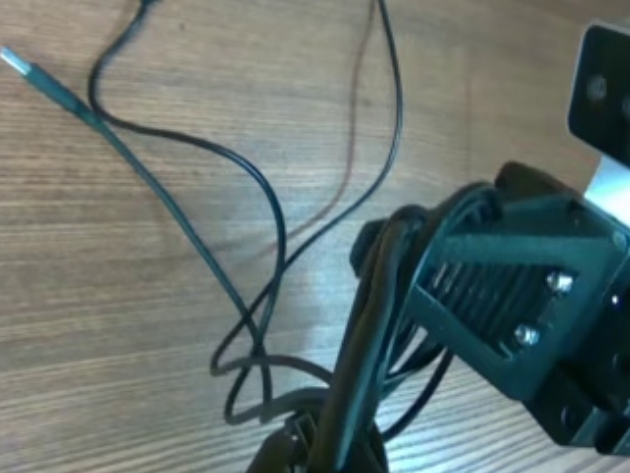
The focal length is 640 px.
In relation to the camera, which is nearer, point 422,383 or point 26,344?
point 26,344

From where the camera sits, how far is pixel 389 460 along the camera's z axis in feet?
1.345

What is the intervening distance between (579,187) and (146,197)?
376 mm

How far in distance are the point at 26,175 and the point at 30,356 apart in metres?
0.081

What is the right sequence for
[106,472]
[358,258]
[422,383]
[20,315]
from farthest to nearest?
[422,383] > [106,472] > [20,315] > [358,258]

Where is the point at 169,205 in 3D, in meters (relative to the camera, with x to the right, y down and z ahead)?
(-0.074, -0.016, 0.324)

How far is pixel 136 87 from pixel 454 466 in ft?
1.072

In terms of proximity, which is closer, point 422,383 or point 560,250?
point 560,250

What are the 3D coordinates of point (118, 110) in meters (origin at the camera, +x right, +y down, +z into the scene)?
(-0.095, -0.061, 0.310)

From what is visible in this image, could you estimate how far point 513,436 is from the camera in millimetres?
482

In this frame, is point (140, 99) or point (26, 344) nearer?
point (26, 344)

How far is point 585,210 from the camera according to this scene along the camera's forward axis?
20.9cm

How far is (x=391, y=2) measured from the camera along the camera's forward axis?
16.30 inches

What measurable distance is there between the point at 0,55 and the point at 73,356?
13.8 cm

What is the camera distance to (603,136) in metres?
0.212

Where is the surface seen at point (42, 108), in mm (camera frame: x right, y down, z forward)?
(-124, -58, 289)

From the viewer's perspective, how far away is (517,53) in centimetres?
48.8

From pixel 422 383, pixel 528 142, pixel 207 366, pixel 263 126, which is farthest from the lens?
pixel 528 142

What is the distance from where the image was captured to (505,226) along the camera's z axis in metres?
0.197

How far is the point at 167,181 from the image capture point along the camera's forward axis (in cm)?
32.4

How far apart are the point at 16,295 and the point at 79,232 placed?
3.9cm

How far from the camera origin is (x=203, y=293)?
0.335 metres

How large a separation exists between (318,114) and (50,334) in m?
0.192
